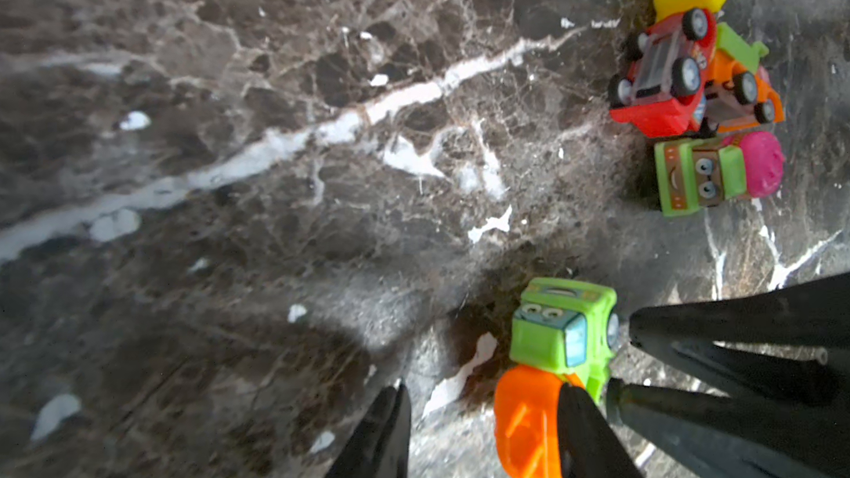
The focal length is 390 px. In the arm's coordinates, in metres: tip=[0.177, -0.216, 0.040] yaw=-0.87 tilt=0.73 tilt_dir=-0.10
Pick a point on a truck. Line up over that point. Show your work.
Truck: pixel (563, 333)
Going straight down, the gripper lands at: (432, 359)
Error right in the picture ~ 0.024 m
Error up in the picture ~ 0.011 m
Picture right, in the arm's axes = (cos(yaw), sin(yaw)) = (cos(-0.87), sin(-0.87)) = (0.645, -0.764)
Picture up, in the arm's axes = (-sin(yaw), cos(yaw)) = (0.764, 0.645)
Move = error right * picture right + error up * picture up = 0.024 * (0.645, -0.764) + 0.011 * (0.764, 0.645) = (0.024, -0.011) m
Target = tip + move = (0.177, -0.216) + (0.024, -0.011) = (0.201, -0.227) m
Length of the move = sqrt(0.024**2 + (-0.011)**2) = 0.026 m
Lined up before the move (within 0.02 m)? 0.026 >= 0.02, so no
